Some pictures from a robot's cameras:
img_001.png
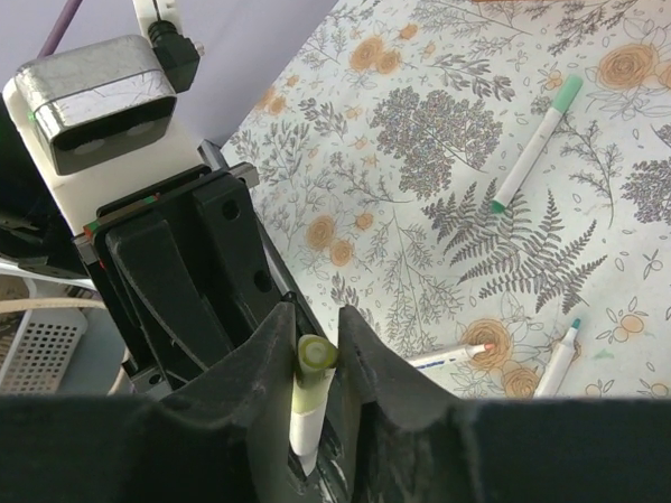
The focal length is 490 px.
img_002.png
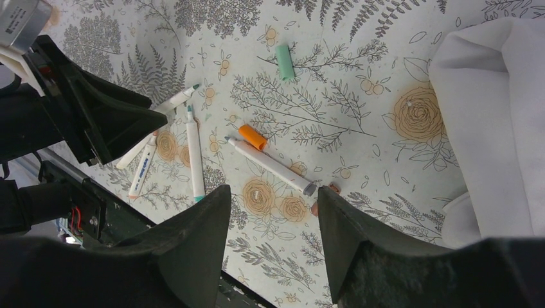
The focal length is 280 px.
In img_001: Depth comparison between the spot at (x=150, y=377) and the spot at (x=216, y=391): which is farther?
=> That would be the spot at (x=150, y=377).
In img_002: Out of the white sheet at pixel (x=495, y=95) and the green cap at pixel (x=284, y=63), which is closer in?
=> The white sheet, it seems.
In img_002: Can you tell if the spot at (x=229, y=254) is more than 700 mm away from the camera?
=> no
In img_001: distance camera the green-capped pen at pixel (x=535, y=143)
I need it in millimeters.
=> 391 mm.
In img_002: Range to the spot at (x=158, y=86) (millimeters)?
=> Maybe 352 mm.
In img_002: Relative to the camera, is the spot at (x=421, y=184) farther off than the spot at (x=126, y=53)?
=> no
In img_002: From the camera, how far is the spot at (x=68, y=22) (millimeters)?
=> About 435 mm.
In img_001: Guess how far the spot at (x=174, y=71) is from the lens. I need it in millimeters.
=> Its depth is about 166 mm.
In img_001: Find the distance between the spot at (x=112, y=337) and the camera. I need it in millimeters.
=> Somewhere near 717 mm.
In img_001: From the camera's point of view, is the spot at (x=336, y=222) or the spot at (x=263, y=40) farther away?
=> Looks like the spot at (x=263, y=40).
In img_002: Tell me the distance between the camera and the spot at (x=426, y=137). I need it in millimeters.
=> That's 213 mm.
